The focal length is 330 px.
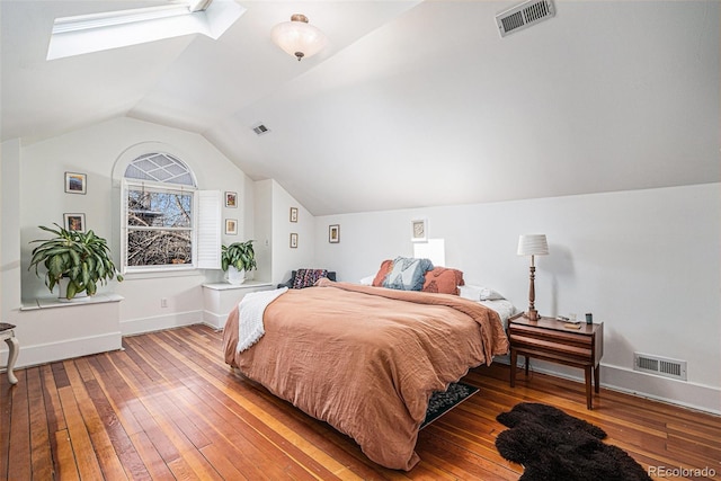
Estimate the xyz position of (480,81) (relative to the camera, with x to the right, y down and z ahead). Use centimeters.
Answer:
(90, -119, 250)

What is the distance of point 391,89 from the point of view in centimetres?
288

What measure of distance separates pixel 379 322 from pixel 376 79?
6.66ft

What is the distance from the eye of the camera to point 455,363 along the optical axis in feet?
7.23

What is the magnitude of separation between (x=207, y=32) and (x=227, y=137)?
2.35 metres

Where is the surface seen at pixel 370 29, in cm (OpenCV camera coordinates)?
(7, -147, 233)

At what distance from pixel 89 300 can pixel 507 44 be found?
14.8 ft

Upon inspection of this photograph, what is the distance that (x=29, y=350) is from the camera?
3193mm

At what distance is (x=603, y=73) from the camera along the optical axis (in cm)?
211

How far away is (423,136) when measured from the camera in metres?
3.20

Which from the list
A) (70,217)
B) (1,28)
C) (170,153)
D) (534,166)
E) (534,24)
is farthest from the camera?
(170,153)

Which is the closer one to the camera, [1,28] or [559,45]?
[1,28]

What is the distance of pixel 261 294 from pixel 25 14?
7.59 feet

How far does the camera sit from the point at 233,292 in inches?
186

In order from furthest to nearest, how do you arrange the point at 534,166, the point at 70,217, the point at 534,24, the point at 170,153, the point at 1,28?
the point at 170,153 → the point at 70,217 → the point at 534,166 → the point at 534,24 → the point at 1,28

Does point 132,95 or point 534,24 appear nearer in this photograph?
point 534,24

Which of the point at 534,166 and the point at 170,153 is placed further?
the point at 170,153

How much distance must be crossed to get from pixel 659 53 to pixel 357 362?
97.2 inches

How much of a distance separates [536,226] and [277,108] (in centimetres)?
297

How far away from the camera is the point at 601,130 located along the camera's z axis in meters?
2.43

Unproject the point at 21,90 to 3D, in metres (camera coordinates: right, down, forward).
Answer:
(-2.13, -0.94, 2.10)

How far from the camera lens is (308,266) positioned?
18.9ft

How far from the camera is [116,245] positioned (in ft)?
13.8
